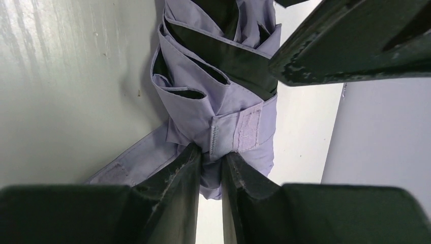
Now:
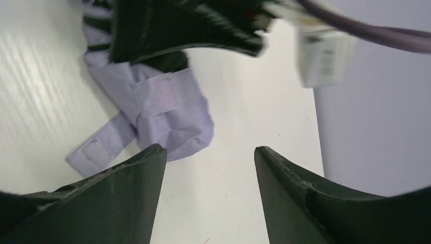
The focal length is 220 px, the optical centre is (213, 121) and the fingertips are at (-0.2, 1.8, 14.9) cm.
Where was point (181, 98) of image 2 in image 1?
[261, 137]
